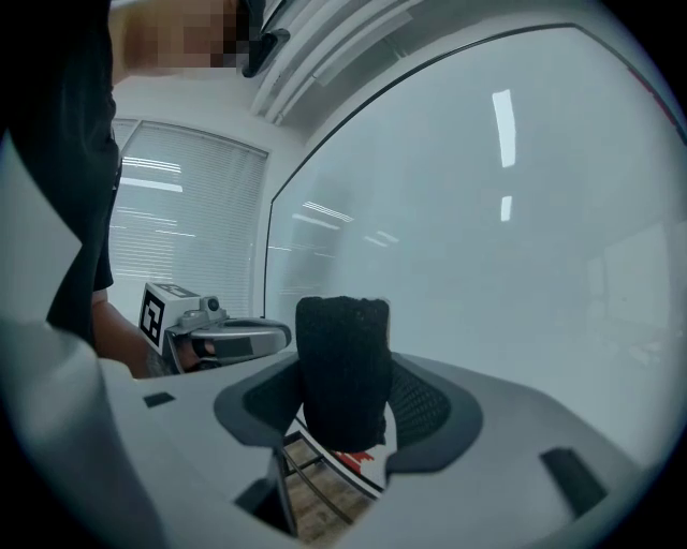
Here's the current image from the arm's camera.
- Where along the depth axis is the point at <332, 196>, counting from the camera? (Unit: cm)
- 36.6 cm
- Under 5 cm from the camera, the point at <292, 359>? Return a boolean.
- false
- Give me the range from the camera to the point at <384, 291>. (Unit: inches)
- 9.8 in
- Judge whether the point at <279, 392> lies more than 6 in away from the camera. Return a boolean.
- false
